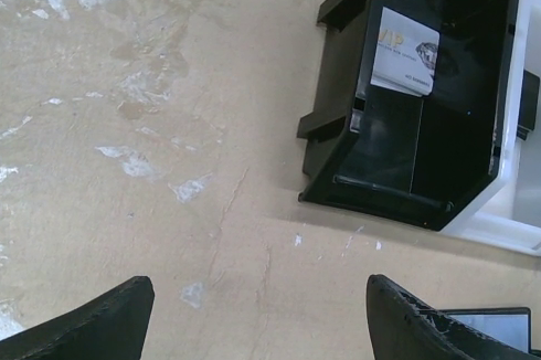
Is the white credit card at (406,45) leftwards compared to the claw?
No.
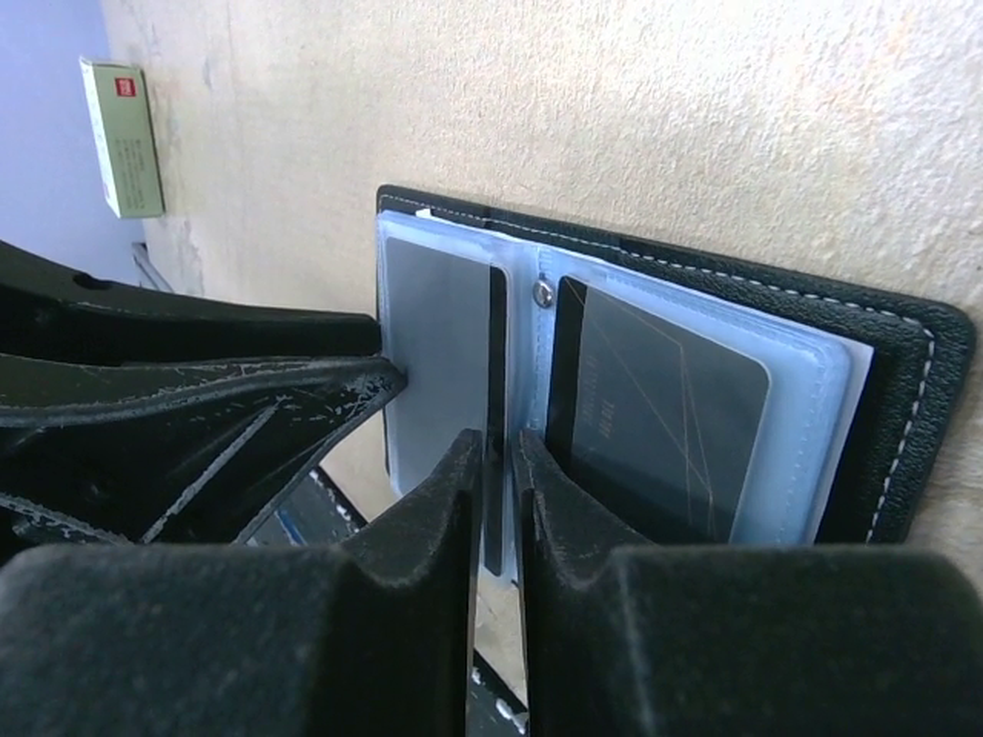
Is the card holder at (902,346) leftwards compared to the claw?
No.
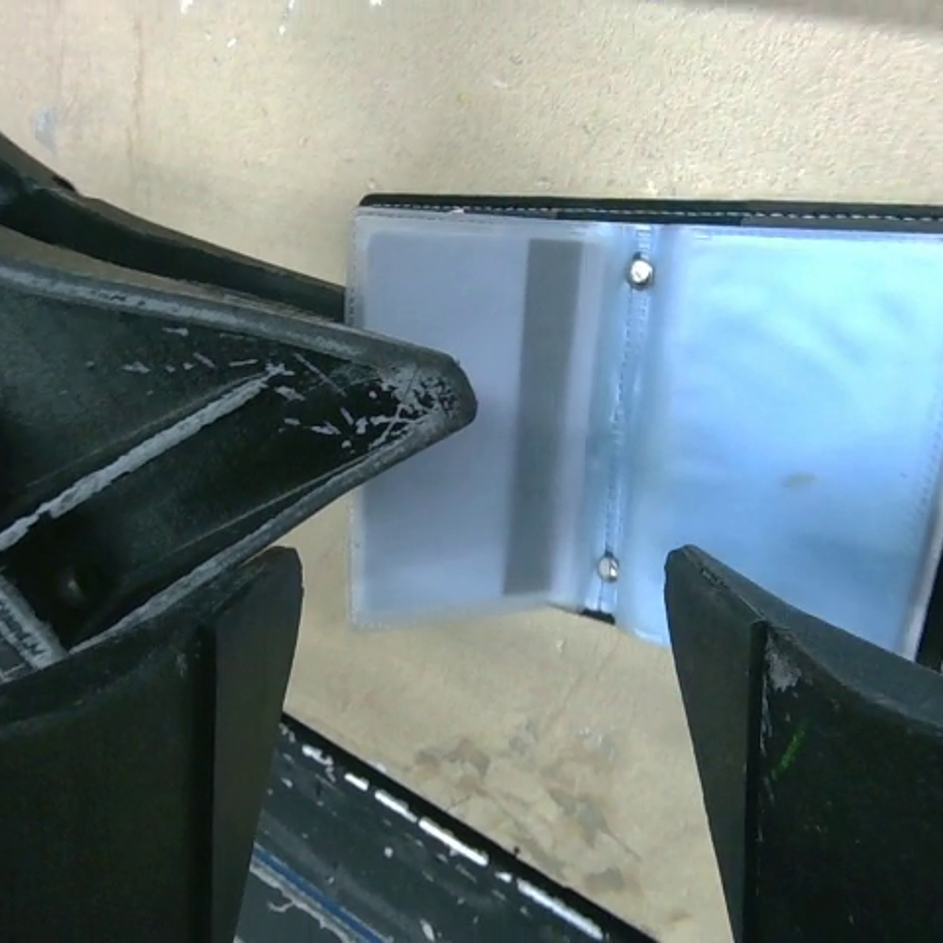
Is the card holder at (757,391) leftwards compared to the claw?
No.
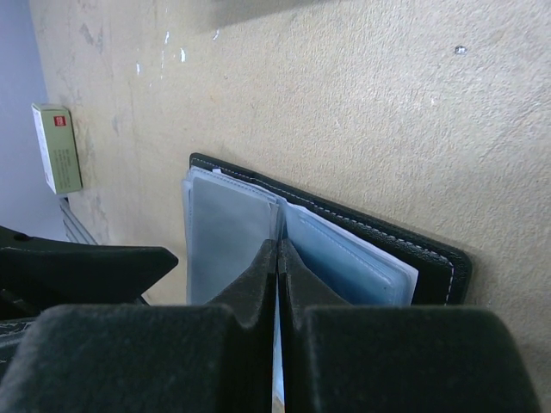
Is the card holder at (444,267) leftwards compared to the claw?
No.
